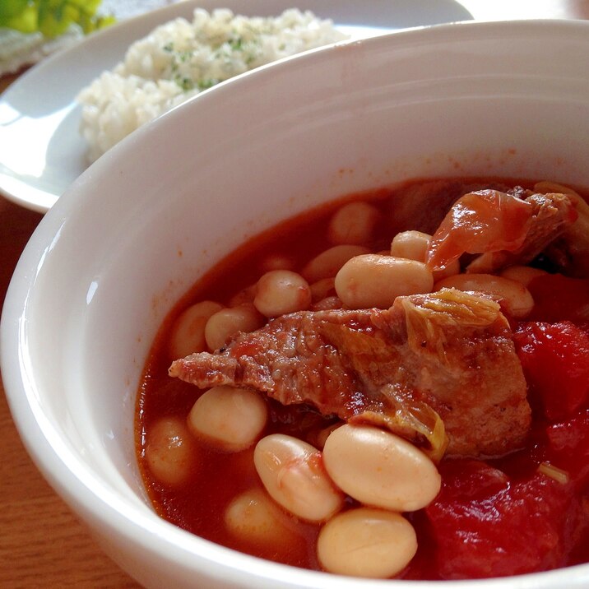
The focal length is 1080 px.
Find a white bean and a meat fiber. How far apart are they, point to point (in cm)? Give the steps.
White bean: at (380, 468), depth ~ 16.6 cm
Meat fiber: at (389, 370), depth ~ 18.3 cm
Difference in the image plane ~ 1.4 cm
Depth difference = 18.3 - 16.6 = 1.7 cm
Total distance = sqrt(difference in the image plane**2 + depth difference**2) = sqrt(1.4**2 + 1.7**2) = 2.2 cm
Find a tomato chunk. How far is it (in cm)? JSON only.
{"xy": [499, 522], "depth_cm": 16.6}
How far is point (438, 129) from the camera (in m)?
0.224
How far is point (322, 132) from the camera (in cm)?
21.7
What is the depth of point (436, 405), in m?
0.178
